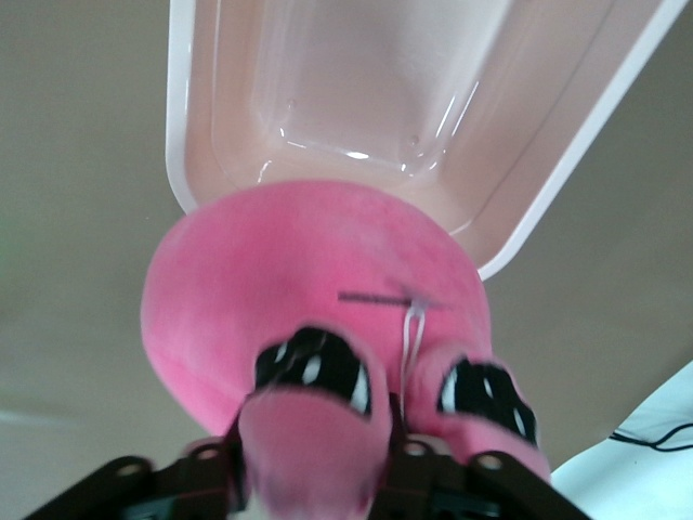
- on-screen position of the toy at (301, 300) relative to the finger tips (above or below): above
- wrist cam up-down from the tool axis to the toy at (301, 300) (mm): 42 up
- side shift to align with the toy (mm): 9 to the left
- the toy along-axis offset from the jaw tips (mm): 17
